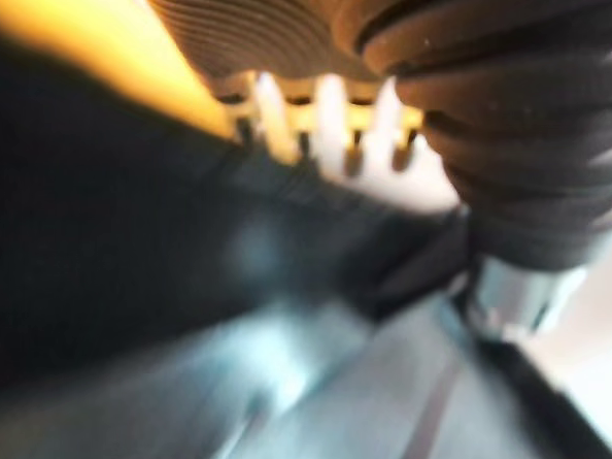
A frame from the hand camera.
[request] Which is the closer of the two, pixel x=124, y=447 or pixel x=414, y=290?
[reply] pixel x=124, y=447
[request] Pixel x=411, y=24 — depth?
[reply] about 6.7 centimetres
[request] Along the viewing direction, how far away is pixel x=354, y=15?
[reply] about 7.8 centimetres
